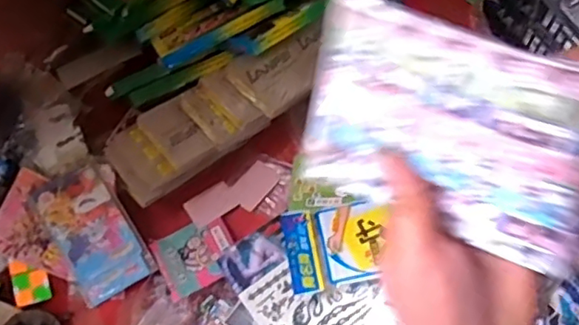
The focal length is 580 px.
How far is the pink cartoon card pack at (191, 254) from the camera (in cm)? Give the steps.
Endpoints: (161, 274), (232, 239)
Actual size ~ 10.5 cm
Apparent size = sqrt((232 - 161)**2 + (274 - 239)**2) = 79 px
Distance = focal length * actual size / apparent size = 580 * 10.5 / 79 = 77.1 cm
